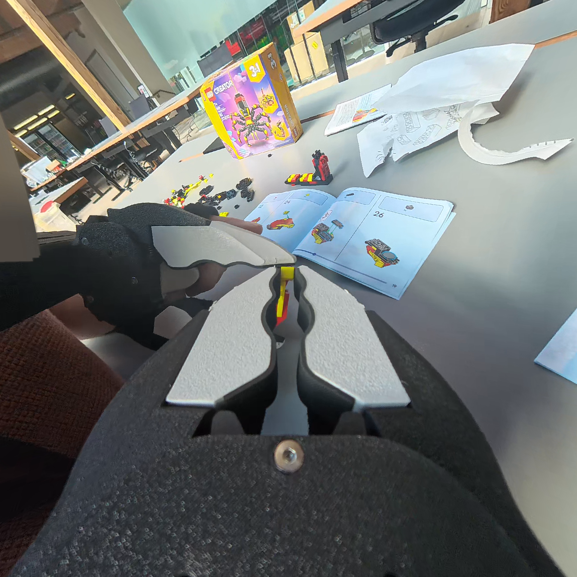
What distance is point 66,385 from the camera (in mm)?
195

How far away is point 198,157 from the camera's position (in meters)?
0.729

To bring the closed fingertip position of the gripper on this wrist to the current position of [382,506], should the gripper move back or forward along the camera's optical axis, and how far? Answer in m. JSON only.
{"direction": "back", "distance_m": 0.100}

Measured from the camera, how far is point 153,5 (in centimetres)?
361.2

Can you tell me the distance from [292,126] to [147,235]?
1.380 ft

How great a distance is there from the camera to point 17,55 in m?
4.367

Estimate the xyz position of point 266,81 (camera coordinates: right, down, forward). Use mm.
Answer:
(-36, -345, 405)

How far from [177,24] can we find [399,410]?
5.704 meters

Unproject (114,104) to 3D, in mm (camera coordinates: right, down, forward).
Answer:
(-2747, -2903, 3825)

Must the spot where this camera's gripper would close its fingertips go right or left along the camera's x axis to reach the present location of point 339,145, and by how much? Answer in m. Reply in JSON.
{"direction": "right", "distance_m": 0.082}

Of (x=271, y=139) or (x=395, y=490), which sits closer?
(x=395, y=490)

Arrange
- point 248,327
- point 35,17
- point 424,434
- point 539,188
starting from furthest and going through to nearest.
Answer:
point 35,17
point 539,188
point 248,327
point 424,434

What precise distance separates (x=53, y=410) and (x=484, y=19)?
12.602 ft

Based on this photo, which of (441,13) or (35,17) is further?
(35,17)

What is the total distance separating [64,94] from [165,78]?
233.7cm

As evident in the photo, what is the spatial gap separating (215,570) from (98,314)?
0.189 m

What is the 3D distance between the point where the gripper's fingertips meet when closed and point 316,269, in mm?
109

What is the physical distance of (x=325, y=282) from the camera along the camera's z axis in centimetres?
11.2

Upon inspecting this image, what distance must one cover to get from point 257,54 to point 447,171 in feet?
1.167

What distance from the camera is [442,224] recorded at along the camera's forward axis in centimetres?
21.2

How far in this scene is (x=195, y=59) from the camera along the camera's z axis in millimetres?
3970

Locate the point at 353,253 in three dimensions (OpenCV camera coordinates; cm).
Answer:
(6.1, -3.3, 22.7)

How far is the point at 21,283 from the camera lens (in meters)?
0.128

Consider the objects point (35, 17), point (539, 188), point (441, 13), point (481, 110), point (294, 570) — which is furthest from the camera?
point (35, 17)

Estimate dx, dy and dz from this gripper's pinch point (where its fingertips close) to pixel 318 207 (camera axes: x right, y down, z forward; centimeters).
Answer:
(3.7, -8.9, 15.2)

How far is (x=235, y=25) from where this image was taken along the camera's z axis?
11.197 feet

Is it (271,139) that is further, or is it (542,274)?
(271,139)
